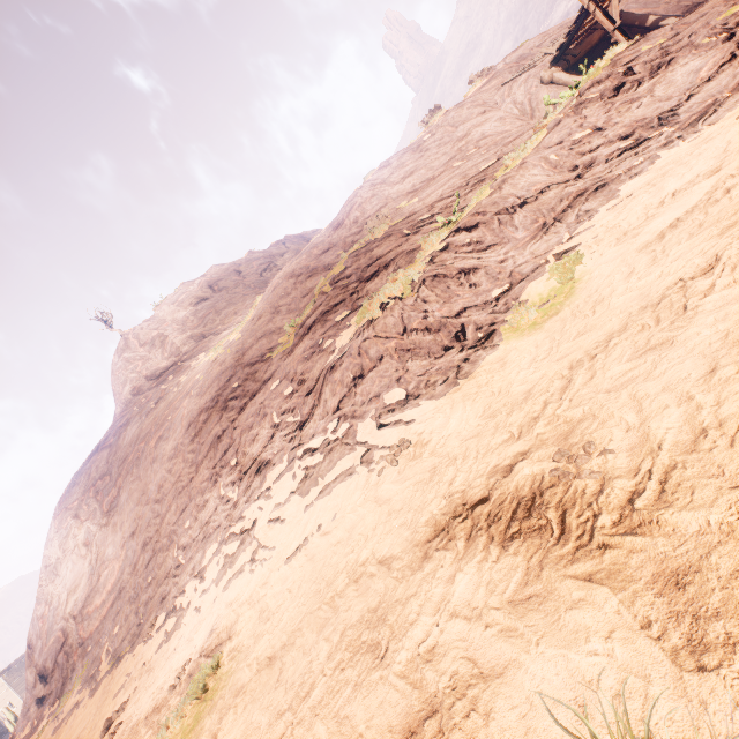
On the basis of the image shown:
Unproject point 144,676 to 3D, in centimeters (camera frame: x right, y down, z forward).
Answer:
(-498, 679, 819)

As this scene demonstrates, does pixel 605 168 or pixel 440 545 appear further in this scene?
pixel 605 168

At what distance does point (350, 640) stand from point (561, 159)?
8.98m

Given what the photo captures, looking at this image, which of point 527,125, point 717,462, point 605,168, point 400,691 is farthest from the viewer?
point 527,125

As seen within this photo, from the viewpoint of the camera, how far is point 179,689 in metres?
5.61

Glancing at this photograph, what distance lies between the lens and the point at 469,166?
40.9ft

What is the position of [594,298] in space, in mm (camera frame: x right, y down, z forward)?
(2778, -878, 4570)

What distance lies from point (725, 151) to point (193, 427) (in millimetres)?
16768

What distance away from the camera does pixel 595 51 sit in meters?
16.4

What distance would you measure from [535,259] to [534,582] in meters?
5.90

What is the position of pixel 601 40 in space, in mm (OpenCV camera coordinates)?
(9917, -14072, 15828)

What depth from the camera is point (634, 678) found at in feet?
3.88

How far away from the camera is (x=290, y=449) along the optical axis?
27.9ft

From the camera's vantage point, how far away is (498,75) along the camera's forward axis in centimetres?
1772

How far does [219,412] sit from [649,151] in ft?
45.8

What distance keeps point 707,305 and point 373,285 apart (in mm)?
8437

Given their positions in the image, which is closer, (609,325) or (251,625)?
(609,325)

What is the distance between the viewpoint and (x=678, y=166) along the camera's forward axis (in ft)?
17.6

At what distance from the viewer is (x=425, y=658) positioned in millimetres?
2010

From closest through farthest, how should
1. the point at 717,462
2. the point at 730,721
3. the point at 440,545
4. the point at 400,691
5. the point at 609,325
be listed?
the point at 730,721 → the point at 717,462 → the point at 400,691 → the point at 440,545 → the point at 609,325

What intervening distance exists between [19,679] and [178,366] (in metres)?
77.2

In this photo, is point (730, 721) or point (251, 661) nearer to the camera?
point (730, 721)

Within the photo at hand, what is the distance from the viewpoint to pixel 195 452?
14180mm
